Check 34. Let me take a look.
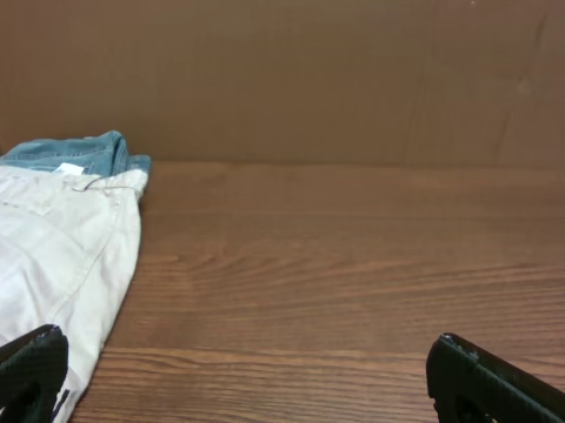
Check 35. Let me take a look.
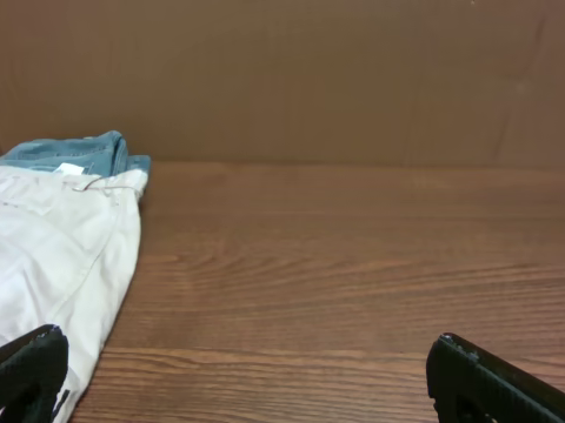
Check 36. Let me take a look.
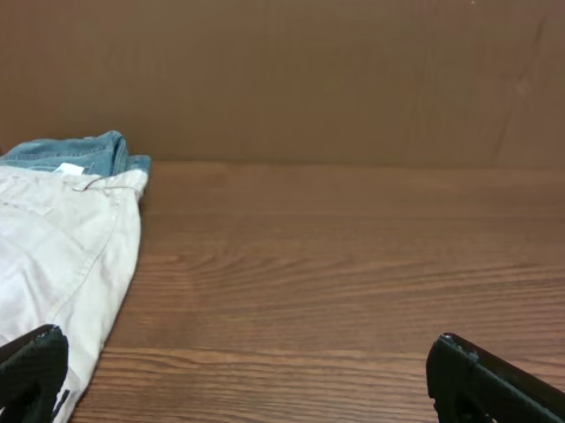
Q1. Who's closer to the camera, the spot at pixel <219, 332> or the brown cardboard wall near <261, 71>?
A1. the spot at pixel <219, 332>

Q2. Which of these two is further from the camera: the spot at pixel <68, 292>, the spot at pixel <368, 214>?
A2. the spot at pixel <368, 214>

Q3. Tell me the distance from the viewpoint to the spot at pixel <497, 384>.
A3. 7.4 cm

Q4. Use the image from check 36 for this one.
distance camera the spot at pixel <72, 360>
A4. 26.3 cm

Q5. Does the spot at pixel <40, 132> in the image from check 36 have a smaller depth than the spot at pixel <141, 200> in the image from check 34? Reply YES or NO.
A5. NO

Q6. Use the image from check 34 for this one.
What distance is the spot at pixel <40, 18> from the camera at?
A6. 51.5 cm

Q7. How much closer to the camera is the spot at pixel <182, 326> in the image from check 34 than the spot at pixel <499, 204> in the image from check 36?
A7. 22.1 cm

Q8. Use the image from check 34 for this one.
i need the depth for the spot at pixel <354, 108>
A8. 58.9 cm

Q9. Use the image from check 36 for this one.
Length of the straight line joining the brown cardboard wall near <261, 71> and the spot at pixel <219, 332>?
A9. 39.5 cm

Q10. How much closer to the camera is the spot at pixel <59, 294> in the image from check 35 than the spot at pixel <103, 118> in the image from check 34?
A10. 28.4 cm

